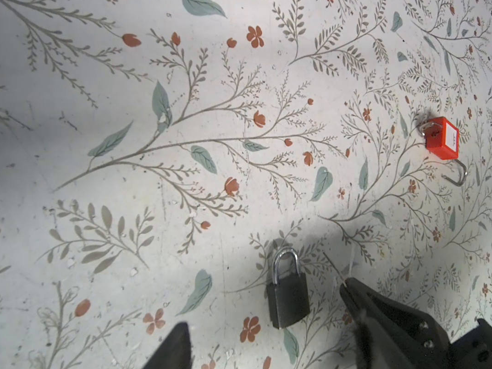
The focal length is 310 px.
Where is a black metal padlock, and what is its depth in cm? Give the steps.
Pixel: (287, 290)
Opposite edges: (266, 290), (307, 284)
Size in the image = √((307 - 266)² + (290 - 284)²) = 41 px
Physical size ≈ 3.2 cm
Depth = focal length · physical size / size in the image = 310 · 3.2 / 41 = 24.2 cm
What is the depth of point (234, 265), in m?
0.212
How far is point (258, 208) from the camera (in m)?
0.228
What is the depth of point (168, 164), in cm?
19.0
